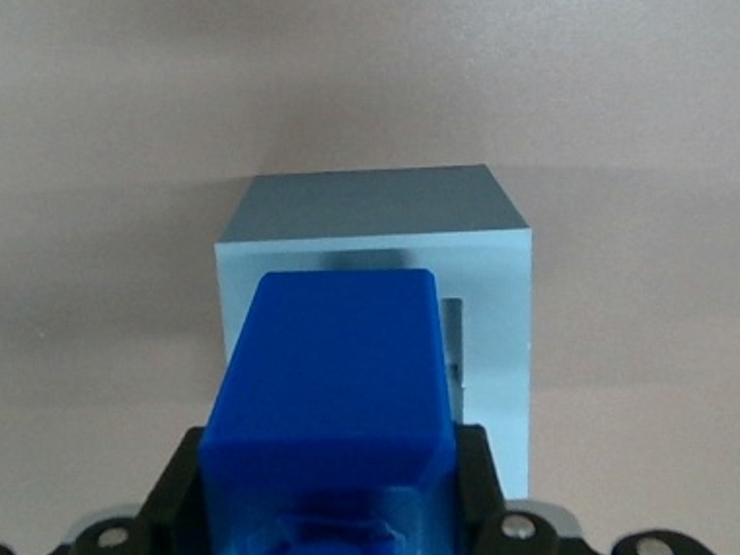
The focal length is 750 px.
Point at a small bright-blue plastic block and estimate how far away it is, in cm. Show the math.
Pixel: (326, 452)
Endpoints: (201, 464), (454, 459)
Size in the image = sqrt((454 - 201)^2 + (464 - 459)^2) = 253 px
True size: about 4.2 cm
Distance from the camera = focal length * true size / size in the image = 750 * 4.2 / 253 = 12.5 cm
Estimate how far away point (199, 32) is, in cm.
27.8
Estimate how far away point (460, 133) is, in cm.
29.1
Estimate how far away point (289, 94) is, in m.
0.284
